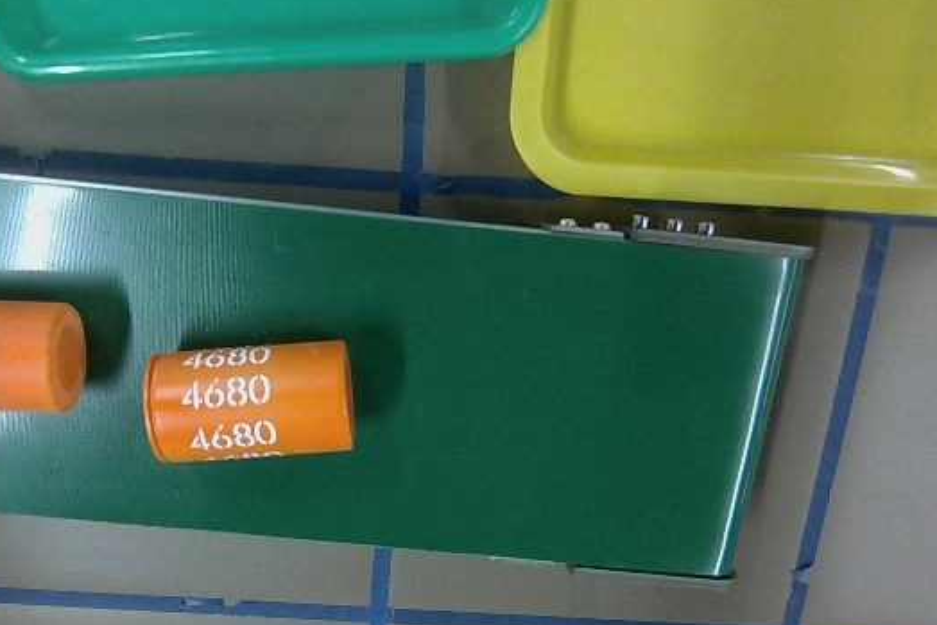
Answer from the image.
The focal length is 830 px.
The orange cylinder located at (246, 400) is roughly 4.5 cm across.
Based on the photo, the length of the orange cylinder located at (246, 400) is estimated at 8.3 cm.
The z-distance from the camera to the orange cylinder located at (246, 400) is 33.5 cm.
